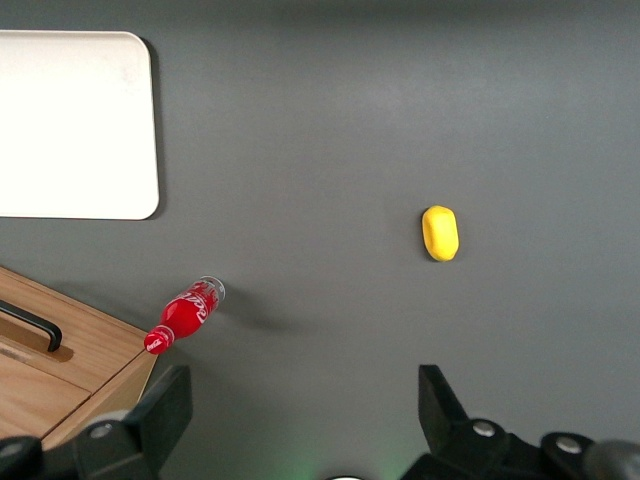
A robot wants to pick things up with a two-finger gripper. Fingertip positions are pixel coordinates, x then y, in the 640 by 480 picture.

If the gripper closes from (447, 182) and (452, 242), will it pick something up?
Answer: No

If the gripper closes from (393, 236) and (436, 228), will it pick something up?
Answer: No

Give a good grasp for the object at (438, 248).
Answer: [[416, 236], [459, 228]]

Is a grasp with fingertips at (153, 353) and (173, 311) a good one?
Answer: Yes

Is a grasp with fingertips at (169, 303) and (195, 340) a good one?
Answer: No

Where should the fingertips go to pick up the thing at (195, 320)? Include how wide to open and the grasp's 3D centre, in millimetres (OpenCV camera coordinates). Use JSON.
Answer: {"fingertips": [[136, 326], [193, 341]], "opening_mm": 72, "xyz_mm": [-194, 114, 467]}

